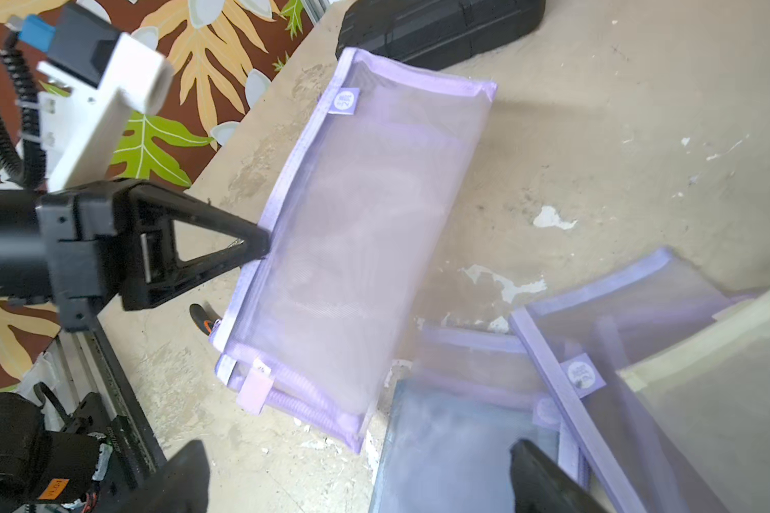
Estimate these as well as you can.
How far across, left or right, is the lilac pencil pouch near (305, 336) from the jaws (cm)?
Left 3.5cm
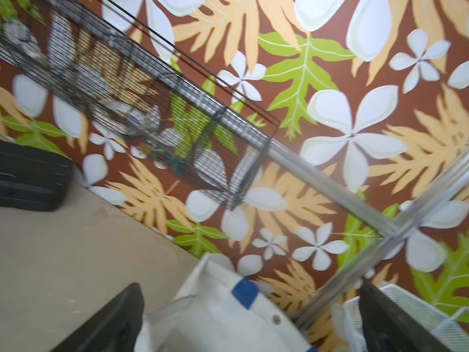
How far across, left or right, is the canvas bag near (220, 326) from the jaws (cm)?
Left 5.2cm
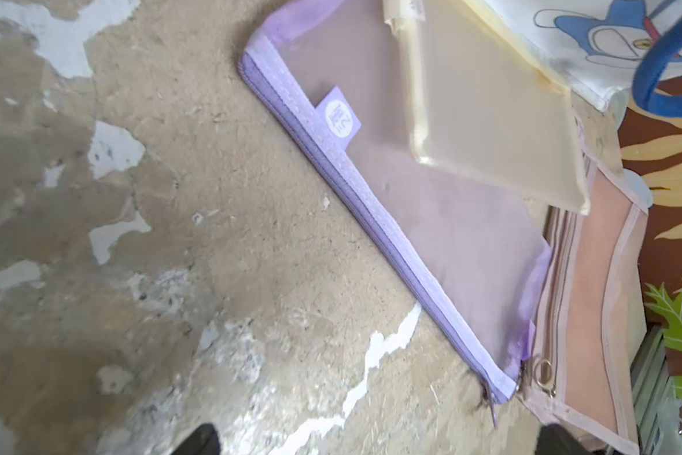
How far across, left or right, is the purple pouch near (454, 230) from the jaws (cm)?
Right 4.2cm
